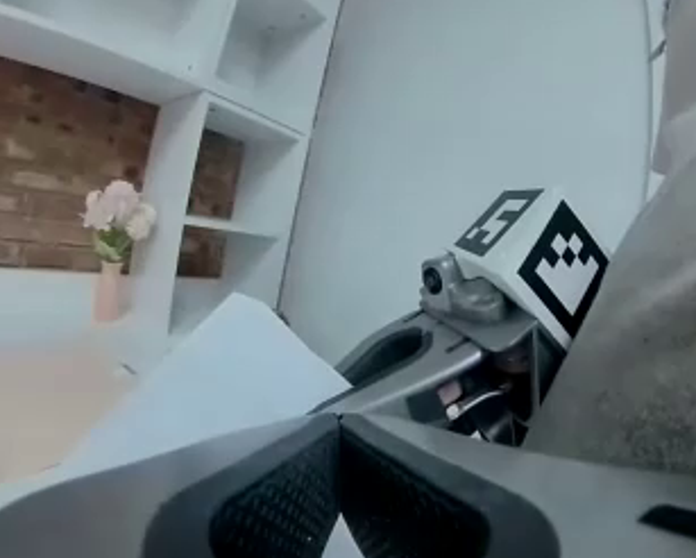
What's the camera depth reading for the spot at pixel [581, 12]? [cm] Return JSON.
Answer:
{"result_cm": 68.1}
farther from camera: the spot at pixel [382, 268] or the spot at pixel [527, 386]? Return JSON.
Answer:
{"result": "spot at pixel [382, 268]"}
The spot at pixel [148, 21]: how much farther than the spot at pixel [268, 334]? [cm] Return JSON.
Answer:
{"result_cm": 41.4}
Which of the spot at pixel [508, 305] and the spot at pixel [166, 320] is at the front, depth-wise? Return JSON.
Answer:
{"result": "spot at pixel [508, 305]"}
